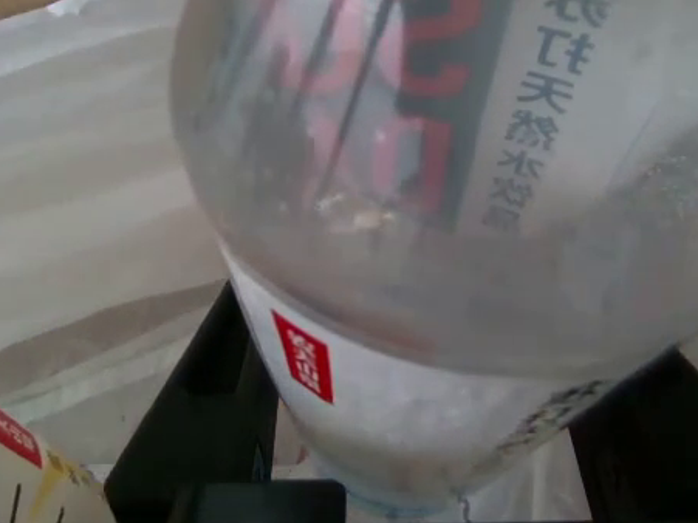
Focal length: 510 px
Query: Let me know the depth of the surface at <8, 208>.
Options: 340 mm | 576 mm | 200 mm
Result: 200 mm
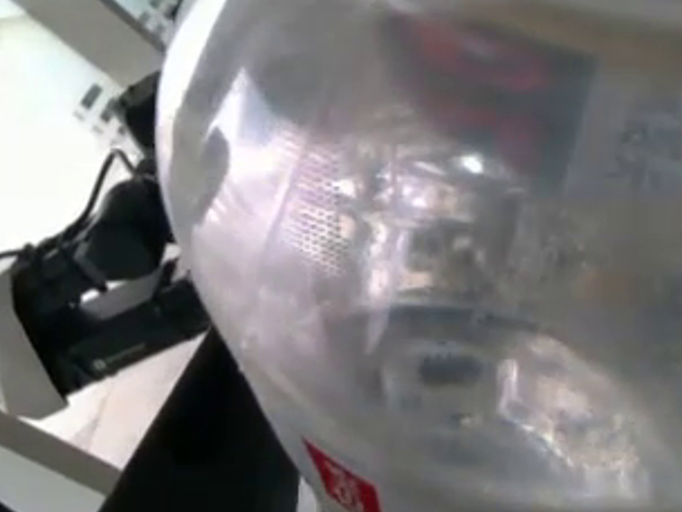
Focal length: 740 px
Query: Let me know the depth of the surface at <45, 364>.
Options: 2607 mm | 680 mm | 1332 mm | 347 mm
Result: 680 mm
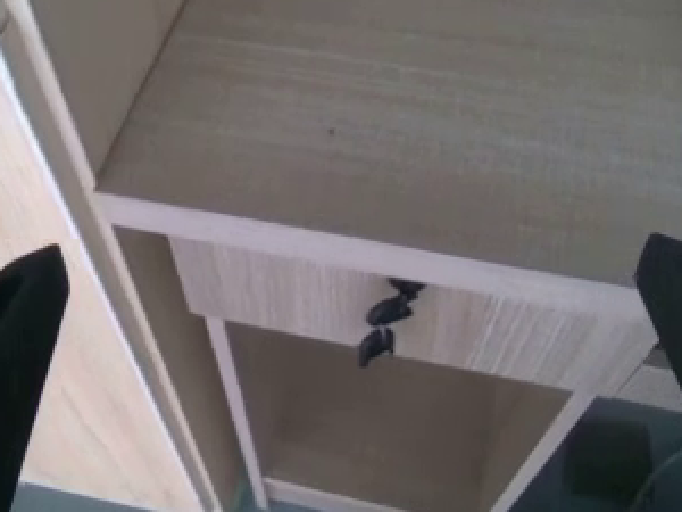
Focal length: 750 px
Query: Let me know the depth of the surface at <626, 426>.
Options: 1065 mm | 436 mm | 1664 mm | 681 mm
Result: 1065 mm
